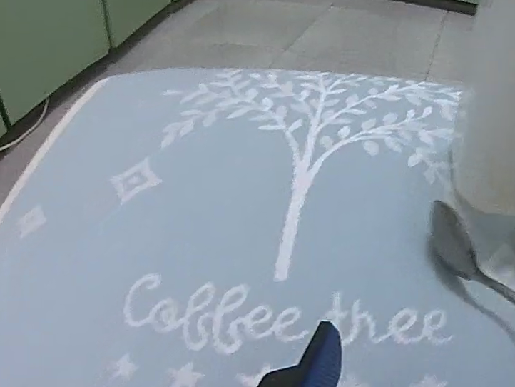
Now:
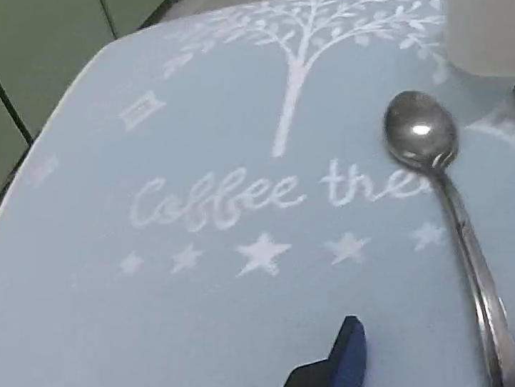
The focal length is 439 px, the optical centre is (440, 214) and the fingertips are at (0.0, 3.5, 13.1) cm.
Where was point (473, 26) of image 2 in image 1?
[490, 166]
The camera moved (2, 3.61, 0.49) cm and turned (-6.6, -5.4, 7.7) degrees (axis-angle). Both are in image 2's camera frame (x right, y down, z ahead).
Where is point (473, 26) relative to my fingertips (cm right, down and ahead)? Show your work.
Match in image 1: (490, 166)
Lens distortion: too large to triangulate
Estimated depth ≈ 18.1 cm
Right of the camera ≈ 1.5 cm
Down from the camera ≈ -8.3 cm
From the fingertips = (right, down, depth) − fingertips = (1.5, -8.3, 18.1) − (0.0, 3.5, 13.1) = (1.5, -11.8, 5.0) cm
Between the fingers? no
